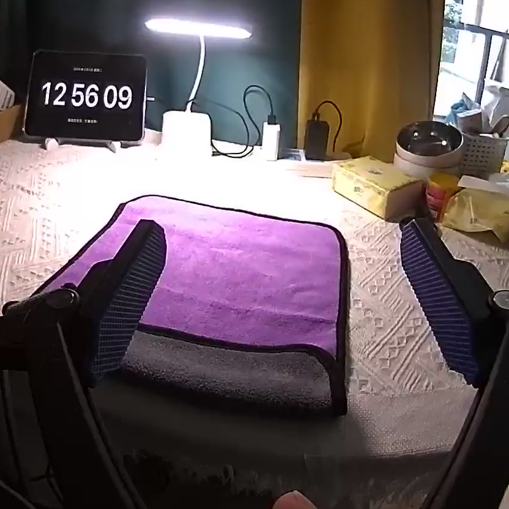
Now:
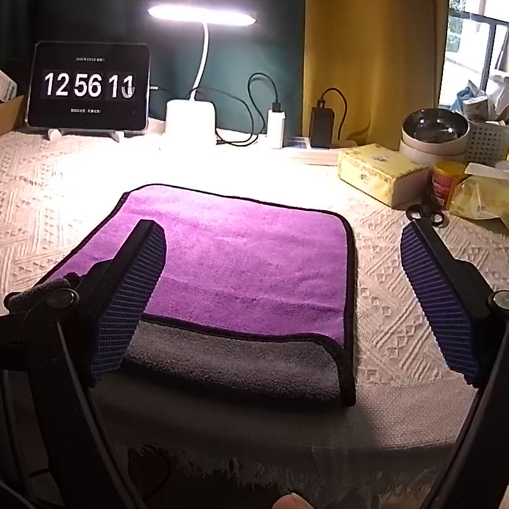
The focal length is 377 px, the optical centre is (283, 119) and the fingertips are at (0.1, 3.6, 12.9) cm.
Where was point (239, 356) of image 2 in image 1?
[233, 366]
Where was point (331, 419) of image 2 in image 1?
[323, 429]
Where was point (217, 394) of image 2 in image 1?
[212, 402]
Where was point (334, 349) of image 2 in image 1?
[326, 359]
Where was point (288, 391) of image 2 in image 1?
[281, 401]
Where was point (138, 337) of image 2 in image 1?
[134, 346]
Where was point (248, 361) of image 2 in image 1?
[242, 371]
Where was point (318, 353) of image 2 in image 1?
[311, 364]
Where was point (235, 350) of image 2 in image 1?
[229, 360]
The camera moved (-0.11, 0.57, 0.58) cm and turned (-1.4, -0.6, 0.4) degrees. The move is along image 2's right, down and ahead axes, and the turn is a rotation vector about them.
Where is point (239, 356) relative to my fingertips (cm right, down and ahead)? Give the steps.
Match in image 1: (233, 366)
Lens distortion: too large to triangulate
Estimated depth ~ 25.3 cm
Right of the camera ~ -3.5 cm
Down from the camera ~ 18.7 cm
Offset = (right, down, depth) - fingertips = (-3.5, 18.7, 25.3) - (0.1, 3.6, 12.9) = (-3.6, 15.1, 12.4) cm
Between the fingers? no
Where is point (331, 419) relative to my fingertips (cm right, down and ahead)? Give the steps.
Match in image 1: (323, 429)
Lens distortion: too large to triangulate
Estimated depth ~ 20.8 cm
Right of the camera ~ 3.5 cm
Down from the camera ~ 21.8 cm
Offset = (right, down, depth) - fingertips = (3.5, 21.8, 20.8) - (0.1, 3.6, 12.9) = (3.4, 18.2, 7.9) cm
Between the fingers? no
